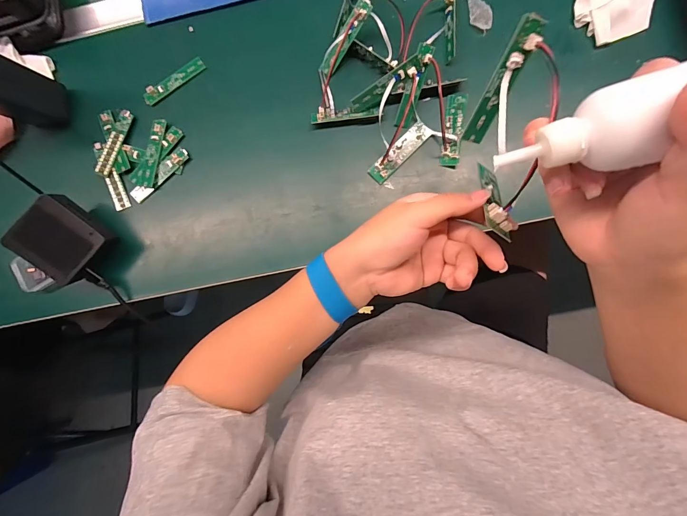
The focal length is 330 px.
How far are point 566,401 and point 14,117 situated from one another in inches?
25.75

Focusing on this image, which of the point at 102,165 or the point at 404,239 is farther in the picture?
the point at 102,165

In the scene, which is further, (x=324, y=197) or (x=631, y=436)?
(x=324, y=197)

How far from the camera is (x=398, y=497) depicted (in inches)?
8.15

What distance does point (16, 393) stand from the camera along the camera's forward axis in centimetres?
90.8

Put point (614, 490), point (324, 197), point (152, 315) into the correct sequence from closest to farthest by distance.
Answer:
point (614, 490), point (324, 197), point (152, 315)

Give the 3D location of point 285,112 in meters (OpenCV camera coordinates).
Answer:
(-0.073, -0.182, 0.419)

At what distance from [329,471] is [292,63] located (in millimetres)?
436

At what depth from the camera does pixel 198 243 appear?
39.9 cm

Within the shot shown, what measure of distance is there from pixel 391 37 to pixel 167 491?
0.49 meters

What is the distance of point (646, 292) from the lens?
0.636ft

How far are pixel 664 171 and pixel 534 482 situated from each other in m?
0.20

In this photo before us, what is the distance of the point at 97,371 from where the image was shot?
117.6cm

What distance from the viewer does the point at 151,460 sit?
23.6 centimetres

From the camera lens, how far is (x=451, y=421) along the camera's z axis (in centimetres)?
24.9

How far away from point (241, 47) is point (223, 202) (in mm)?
197

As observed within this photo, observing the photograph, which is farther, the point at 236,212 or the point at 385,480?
the point at 236,212

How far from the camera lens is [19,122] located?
0.42 metres

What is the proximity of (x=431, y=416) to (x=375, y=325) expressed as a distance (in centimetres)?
18.6

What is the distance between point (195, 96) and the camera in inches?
16.51

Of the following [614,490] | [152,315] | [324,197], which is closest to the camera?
[614,490]

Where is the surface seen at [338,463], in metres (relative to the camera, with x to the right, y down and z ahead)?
(-0.003, 0.138, 0.225)

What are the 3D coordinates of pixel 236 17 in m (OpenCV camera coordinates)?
(-0.133, -0.301, 0.419)
